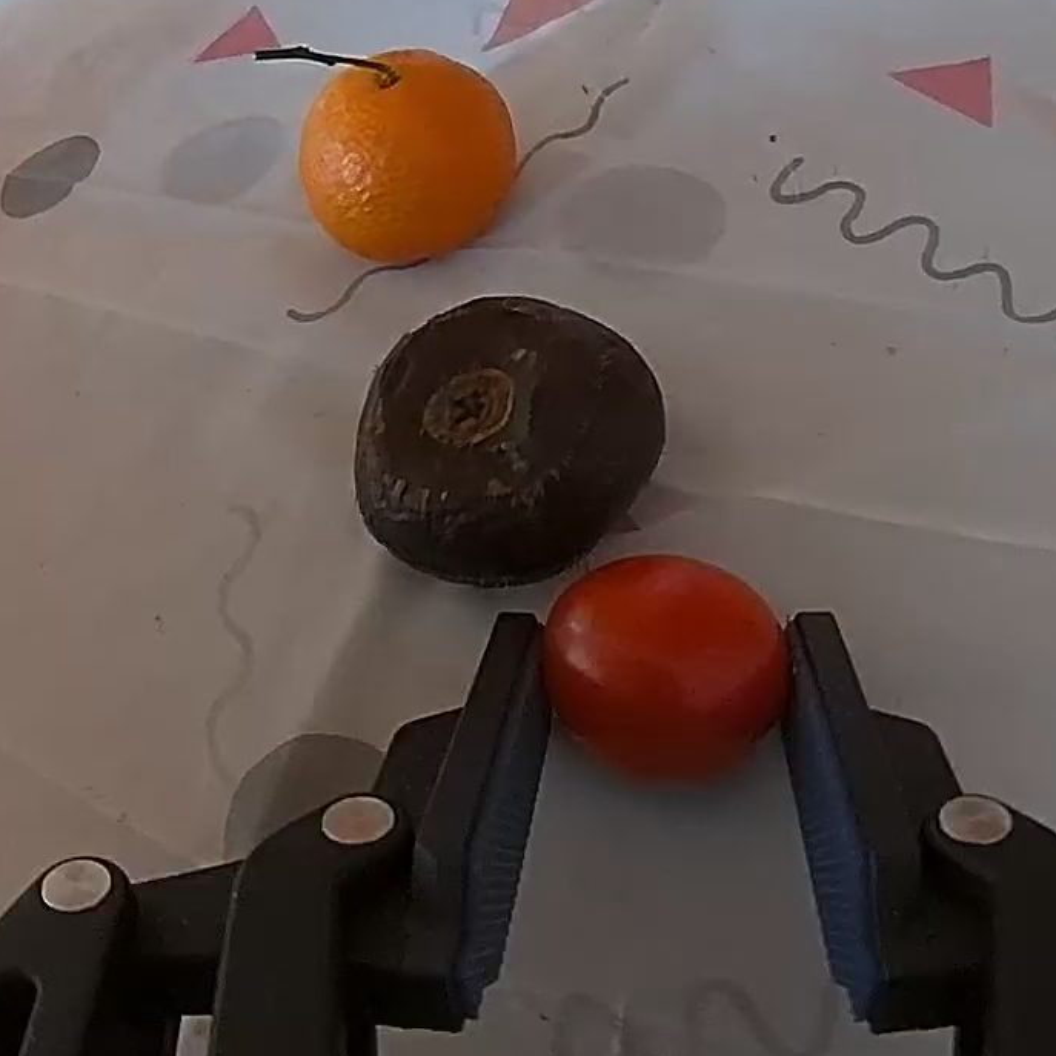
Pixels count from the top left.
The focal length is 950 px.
Could you say which is larger in real life, the dark round fruit at pixel (508, 463) or the tomato at pixel (666, 666)?
dark round fruit

Toward the dark round fruit at pixel (508, 463) in the image: is the tomato at pixel (666, 666) moved up or down?
up

